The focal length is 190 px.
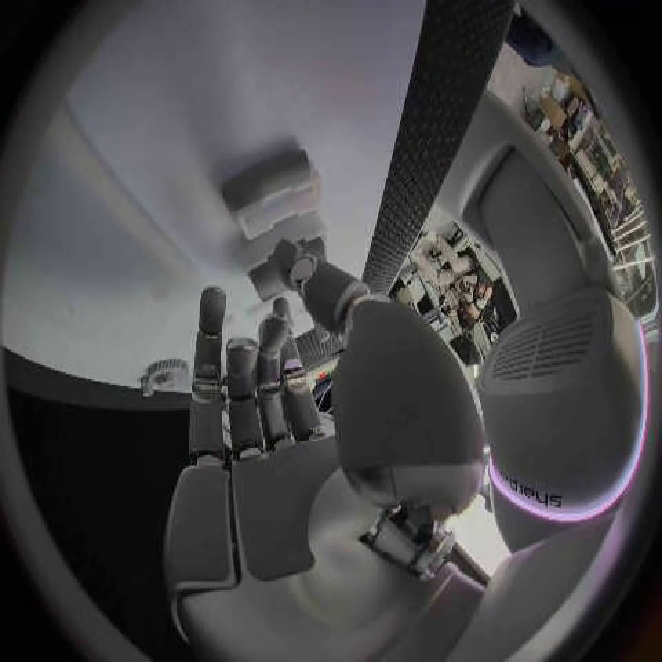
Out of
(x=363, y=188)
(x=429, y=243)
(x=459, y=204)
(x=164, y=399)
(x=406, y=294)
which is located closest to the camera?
(x=363, y=188)

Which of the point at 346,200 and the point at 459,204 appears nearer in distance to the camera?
the point at 346,200

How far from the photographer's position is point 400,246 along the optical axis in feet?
0.832

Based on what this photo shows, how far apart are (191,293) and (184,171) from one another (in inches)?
3.46

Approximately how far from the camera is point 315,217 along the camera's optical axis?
0.127 metres

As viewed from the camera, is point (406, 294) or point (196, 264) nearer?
point (196, 264)

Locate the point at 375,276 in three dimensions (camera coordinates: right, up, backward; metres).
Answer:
(0.084, 0.072, -0.301)

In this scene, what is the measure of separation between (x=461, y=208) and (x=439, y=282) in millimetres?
2176

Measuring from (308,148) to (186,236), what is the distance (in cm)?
8.7

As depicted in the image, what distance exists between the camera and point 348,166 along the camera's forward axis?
0.357ft

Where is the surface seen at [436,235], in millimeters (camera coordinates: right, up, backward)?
(1266, 873, -1802)

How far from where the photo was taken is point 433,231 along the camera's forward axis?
175.3 cm

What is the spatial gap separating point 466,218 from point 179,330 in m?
0.434

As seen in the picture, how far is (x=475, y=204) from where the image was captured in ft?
0.767

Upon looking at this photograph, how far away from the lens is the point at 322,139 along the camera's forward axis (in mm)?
87

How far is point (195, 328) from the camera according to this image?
17.2 cm

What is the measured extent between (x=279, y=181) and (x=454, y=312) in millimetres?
2581

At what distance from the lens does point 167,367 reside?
18.2 centimetres

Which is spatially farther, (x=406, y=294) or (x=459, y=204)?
(x=406, y=294)

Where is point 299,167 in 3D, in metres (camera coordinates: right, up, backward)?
(-0.015, 0.076, -0.091)

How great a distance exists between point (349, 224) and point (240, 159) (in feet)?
0.351

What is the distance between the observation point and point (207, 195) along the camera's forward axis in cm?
8.2

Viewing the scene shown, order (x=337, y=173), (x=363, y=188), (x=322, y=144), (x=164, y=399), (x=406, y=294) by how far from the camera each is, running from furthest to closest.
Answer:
(x=406, y=294) > (x=164, y=399) > (x=363, y=188) > (x=337, y=173) > (x=322, y=144)
